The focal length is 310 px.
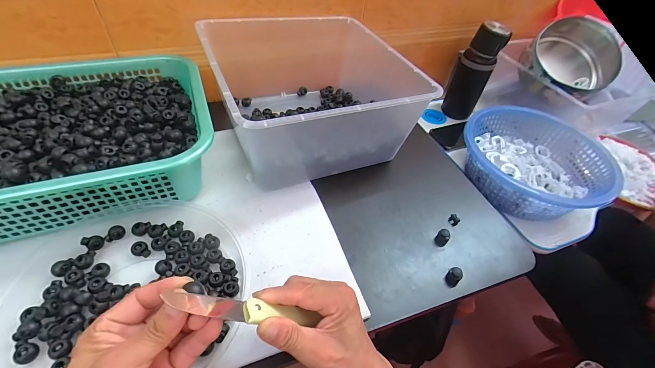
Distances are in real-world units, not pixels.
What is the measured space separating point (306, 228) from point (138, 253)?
0.666ft

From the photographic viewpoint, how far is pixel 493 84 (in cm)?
80.3

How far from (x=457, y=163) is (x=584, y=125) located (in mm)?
281

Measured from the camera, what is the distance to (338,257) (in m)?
0.387

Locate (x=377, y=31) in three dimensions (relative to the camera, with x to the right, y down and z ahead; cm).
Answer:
(10.9, -33.5, 67.4)

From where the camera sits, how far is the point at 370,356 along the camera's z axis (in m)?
0.283

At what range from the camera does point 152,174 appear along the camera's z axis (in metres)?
0.355

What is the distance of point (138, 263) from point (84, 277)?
0.051 meters

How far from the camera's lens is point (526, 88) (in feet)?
2.364

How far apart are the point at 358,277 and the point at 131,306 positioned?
23.7 centimetres

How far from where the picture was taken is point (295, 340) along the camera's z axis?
0.256 metres

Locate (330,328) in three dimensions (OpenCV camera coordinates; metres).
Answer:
(0.002, 0.127, 0.271)

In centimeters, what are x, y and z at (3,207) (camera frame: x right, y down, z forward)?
(-33.4, 2.4, 31.6)

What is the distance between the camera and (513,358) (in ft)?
3.581

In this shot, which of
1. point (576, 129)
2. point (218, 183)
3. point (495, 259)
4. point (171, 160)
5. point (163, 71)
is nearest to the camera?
point (171, 160)

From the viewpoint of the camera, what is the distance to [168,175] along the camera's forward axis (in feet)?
1.223

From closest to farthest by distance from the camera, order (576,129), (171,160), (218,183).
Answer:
(171,160)
(218,183)
(576,129)

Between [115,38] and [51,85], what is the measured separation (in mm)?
122

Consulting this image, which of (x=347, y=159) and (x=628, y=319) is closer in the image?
(x=347, y=159)

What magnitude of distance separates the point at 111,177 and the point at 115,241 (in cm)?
9.0

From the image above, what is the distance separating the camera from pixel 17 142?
356 millimetres

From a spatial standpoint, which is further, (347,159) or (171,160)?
(347,159)

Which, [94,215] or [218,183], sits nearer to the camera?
[94,215]
